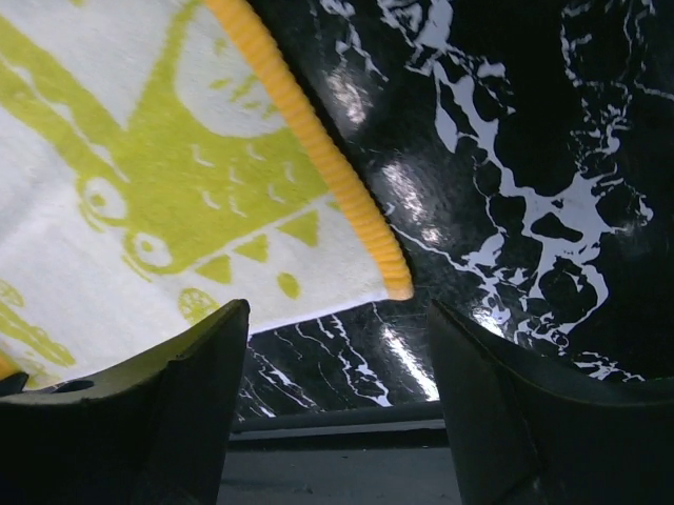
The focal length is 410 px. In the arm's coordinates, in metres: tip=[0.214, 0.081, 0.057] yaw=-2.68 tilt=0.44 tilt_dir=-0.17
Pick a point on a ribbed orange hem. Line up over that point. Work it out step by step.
Ribbed orange hem: pixel (235, 15)
Going straight down, the gripper lands at: (370, 249)
Error right in the picture: about -0.048 m
Error up in the picture: about 0.090 m
Picture right, in the arm's axes = (cos(yaw), sin(yaw)) = (cos(-2.68), sin(-2.68)) = (-0.895, -0.445)
Picture up, in the arm's axes = (-sin(yaw), cos(yaw)) = (0.445, -0.895)
Move = error right * picture right + error up * picture up = -0.048 * (-0.895, -0.445) + 0.090 * (0.445, -0.895) = (0.083, -0.059) m
Target = tip + move = (0.214, 0.081) + (0.083, -0.059) = (0.297, 0.022) m
Length of the move = sqrt(0.083^2 + (-0.059)^2) = 0.102 m
Already lined up (within 0.02 m)? 0.102 >= 0.02, so no
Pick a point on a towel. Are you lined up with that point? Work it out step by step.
Towel: pixel (176, 184)
Going straight down, the gripper lands at: (370, 249)
Error right in the picture: about -0.096 m
Error up in the picture: about 0.019 m
Picture right, in the arm's axes = (cos(yaw), sin(yaw)) = (cos(-2.68), sin(-2.68)) = (-0.895, -0.445)
Picture up, in the arm's axes = (-sin(yaw), cos(yaw)) = (0.445, -0.895)
Move = error right * picture right + error up * picture up = -0.096 * (-0.895, -0.445) + 0.019 * (0.445, -0.895) = (0.094, 0.026) m
Target = tip + move = (0.214, 0.081) + (0.094, 0.026) = (0.308, 0.107) m
Length of the move = sqrt(0.094^2 + 0.026^2) = 0.098 m
Lined up (within 0.02 m)? 0.098 >= 0.02, so no
